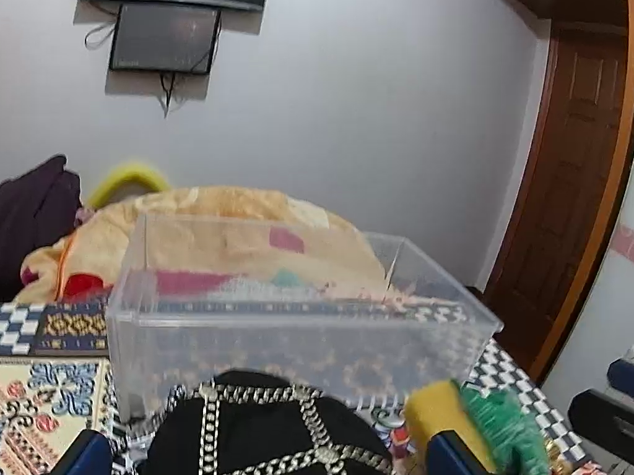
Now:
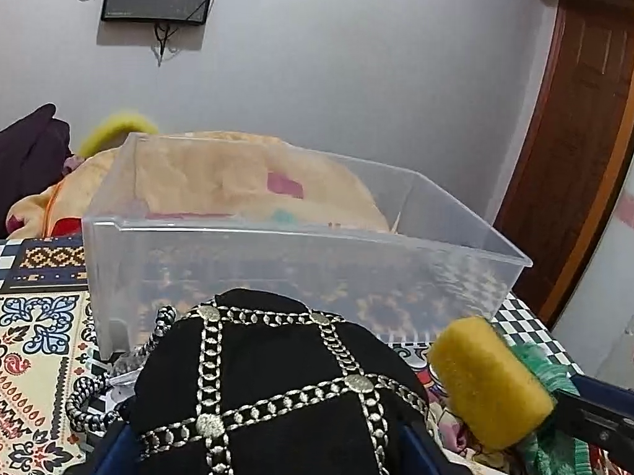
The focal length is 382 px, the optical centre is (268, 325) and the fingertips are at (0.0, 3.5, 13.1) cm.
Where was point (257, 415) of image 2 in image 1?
out of view
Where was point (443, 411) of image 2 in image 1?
[413, 465]
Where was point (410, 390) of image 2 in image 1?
[375, 454]
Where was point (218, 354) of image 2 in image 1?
[216, 428]
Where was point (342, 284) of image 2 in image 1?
[331, 352]
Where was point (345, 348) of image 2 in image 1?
[321, 421]
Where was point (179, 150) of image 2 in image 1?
[187, 207]
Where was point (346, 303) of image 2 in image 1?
[334, 370]
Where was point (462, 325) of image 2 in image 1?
[428, 392]
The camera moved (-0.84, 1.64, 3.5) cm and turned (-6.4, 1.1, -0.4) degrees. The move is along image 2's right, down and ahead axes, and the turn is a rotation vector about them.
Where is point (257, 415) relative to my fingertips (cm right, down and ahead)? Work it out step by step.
In image 1: out of view, so can't triangulate
Depth by eye ~ 10.8 cm
Right of the camera = (x - centre x) * depth / focal length = (257 - 268) * 10.8 / 382 = -0.3 cm
Down from the camera = (y - centre y) * depth / focal length = (415 - 325) * 10.8 / 382 = 2.5 cm
Offset = (right, down, depth) - fingertips = (-0.3, 2.5, 10.8) - (0.0, 3.5, 13.1) = (-0.3, -1.0, -2.3) cm
Between the fingers? maybe
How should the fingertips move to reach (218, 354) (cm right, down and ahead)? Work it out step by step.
In image 1: (216, 428)
Lens distortion: too large to triangulate
Depth by eye ~ 12.7 cm
Right of the camera = (x - centre x) * depth / focal length = (218 - 268) * 12.7 / 382 = -1.7 cm
Down from the camera = (y - centre y) * depth / focal length = (354 - 325) * 12.7 / 382 = 1.0 cm
Offset = (right, down, depth) - fingertips = (-1.7, 1.0, 12.7) - (0.0, 3.5, 13.1) = (-1.7, -2.5, -0.4) cm
Between the fingers? no
